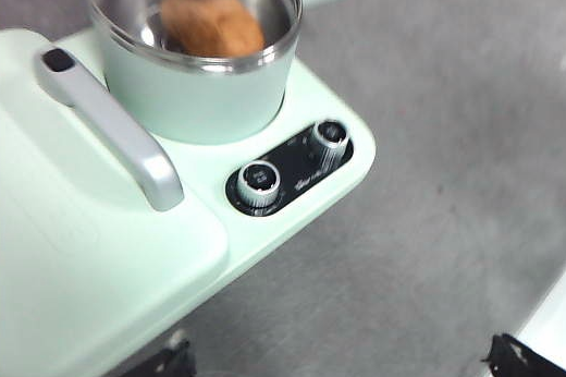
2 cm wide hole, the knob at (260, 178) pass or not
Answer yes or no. no
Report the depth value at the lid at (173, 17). 39.0 cm
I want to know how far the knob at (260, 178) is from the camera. 39.4 cm
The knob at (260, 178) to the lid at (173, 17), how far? 14.2 cm
